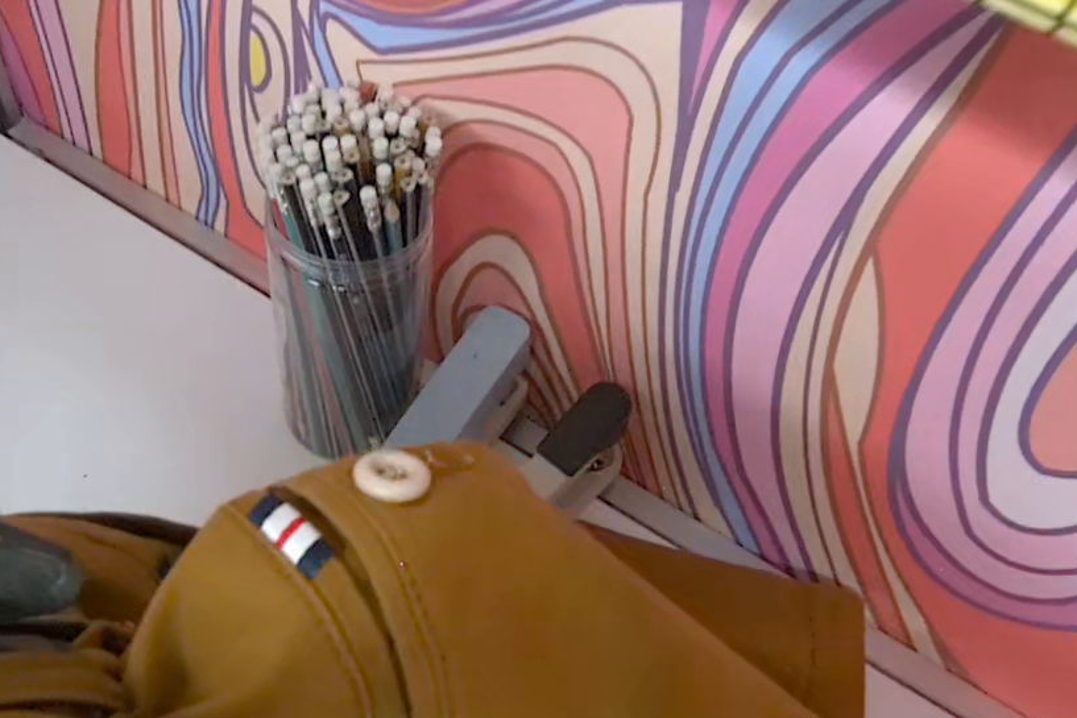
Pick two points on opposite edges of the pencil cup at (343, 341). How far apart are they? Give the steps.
Actual size ≈ 7.8 cm
Edges: (280, 341), (421, 342)
Size in pixels = √((421 − 280)² + (342 − 341)²) = 141 px
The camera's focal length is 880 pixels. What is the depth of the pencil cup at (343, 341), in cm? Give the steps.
Depth = focal length × actual size / size in pixels = 880 × 7.8 / 141 = 48.7 cm
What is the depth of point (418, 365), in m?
0.506
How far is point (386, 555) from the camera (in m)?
0.158
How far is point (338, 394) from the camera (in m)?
0.499
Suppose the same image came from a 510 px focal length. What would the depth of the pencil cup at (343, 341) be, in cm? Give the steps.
Depth = focal length × actual size / size in pixels = 510 × 7.8 / 141 = 28.2 cm
